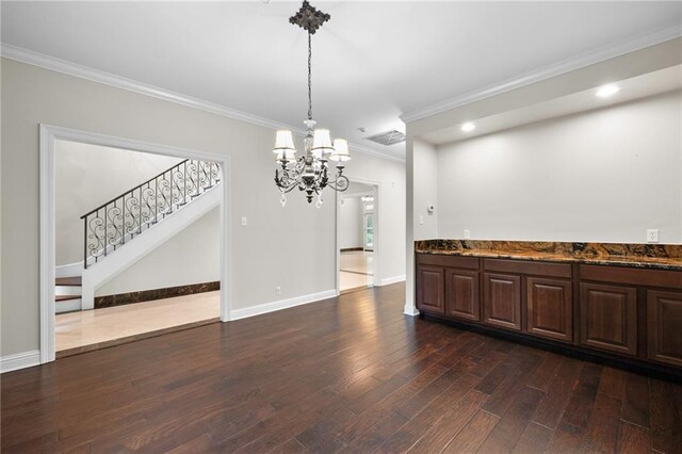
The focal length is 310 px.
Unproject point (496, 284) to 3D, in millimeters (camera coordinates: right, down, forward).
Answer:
(1790, 658, 3537)

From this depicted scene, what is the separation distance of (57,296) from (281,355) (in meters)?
4.21

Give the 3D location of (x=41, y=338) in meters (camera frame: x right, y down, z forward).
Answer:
(-2.84, 1.05, 2.90)

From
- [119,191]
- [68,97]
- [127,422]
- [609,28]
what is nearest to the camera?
[127,422]

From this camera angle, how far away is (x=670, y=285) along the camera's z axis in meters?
2.52

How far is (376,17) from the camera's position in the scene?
7.80 ft

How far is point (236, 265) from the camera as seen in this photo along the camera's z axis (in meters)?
4.27

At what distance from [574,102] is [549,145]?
577 millimetres

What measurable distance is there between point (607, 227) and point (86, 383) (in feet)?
17.0

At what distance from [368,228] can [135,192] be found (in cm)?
1056

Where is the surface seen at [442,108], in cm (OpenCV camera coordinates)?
(132, -154, 398)

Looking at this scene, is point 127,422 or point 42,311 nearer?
point 127,422

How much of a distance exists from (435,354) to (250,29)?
11.2 ft

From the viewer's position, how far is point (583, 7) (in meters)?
2.27

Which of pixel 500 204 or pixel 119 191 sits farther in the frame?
pixel 119 191

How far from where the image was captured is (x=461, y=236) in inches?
177

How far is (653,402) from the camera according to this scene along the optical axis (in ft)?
7.28

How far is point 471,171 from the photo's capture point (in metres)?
4.39

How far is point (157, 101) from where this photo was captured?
142 inches

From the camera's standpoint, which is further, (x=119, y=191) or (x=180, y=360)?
(x=119, y=191)

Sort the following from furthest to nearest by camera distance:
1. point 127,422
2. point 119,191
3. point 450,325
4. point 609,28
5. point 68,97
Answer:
point 119,191, point 450,325, point 68,97, point 609,28, point 127,422

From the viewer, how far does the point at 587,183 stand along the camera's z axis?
135 inches

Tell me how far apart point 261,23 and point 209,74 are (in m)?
1.09
